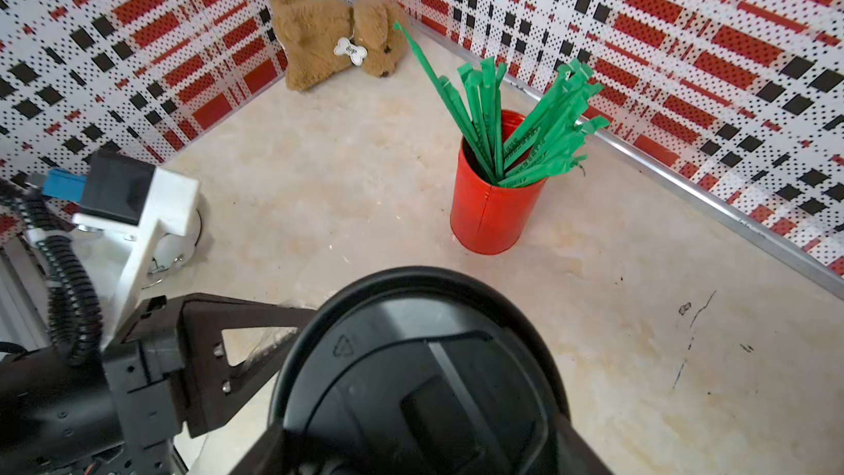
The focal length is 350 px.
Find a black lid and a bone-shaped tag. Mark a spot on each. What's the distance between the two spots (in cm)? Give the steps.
Black lid: pixel (418, 393), depth: about 8.2 cm
Bone-shaped tag: pixel (357, 53), depth: about 59.3 cm
Gap in the image plane: about 35.5 cm
Depth gap = 59.3 - 8.2 = 51.1 cm
Total distance = sqrt(gap in the image plane^2 + depth gap^2) = sqrt(35.5^2 + 51.1^2) = 62.2 cm
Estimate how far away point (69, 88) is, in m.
0.483
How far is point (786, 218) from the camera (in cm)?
49.6
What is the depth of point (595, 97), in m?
0.582
